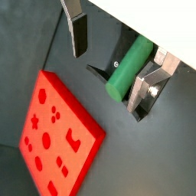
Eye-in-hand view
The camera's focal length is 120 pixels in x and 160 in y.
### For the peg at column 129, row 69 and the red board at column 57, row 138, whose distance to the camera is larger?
the red board

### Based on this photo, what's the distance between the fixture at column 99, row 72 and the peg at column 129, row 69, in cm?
6.5 centimeters

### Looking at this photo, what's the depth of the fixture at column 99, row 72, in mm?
236 millimeters

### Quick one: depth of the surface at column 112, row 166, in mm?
282 millimeters

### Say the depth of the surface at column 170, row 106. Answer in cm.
22.0 centimeters

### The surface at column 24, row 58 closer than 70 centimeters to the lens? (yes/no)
yes

